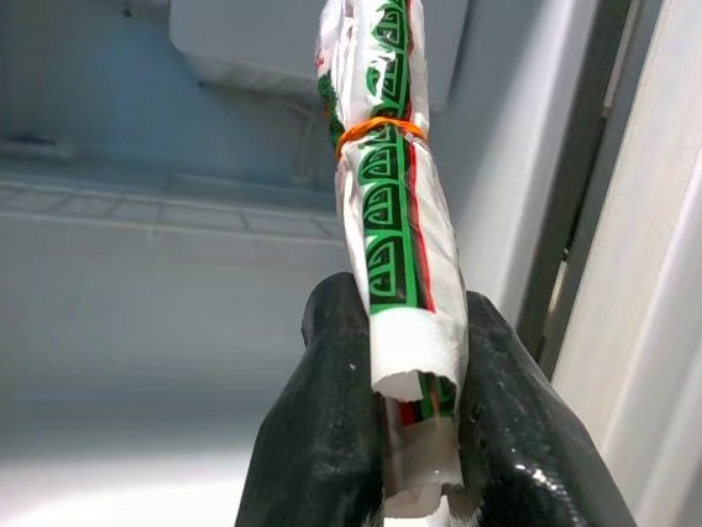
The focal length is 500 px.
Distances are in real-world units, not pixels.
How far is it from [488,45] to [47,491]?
401mm

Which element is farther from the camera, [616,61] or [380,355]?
[616,61]

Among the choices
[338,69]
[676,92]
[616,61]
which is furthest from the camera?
[616,61]

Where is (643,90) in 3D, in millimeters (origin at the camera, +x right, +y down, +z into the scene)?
(122, -72, 206)

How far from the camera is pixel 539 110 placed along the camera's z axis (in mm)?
255

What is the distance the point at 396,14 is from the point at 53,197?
316 millimetres

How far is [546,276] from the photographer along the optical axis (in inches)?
10.12

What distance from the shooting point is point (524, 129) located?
0.867 feet

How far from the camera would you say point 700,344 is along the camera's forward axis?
18.7cm

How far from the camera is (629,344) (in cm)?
19.9

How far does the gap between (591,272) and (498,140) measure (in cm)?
9.9

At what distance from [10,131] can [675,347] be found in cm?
52.1

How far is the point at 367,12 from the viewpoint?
0.390ft

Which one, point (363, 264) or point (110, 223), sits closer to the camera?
point (363, 264)

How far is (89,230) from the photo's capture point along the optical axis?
0.322m

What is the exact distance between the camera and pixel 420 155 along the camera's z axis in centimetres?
9.8

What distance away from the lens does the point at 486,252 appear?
28.9 cm

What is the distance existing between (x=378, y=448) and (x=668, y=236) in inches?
6.99

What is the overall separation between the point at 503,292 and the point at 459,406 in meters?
0.220

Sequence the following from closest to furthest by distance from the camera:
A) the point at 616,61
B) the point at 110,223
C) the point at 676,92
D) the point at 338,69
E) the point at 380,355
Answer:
the point at 380,355 → the point at 338,69 → the point at 676,92 → the point at 616,61 → the point at 110,223

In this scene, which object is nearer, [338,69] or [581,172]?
[338,69]

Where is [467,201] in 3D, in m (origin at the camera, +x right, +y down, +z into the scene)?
(0.073, -0.039, 0.310)

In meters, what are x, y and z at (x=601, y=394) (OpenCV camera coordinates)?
(0.107, 0.056, 0.211)
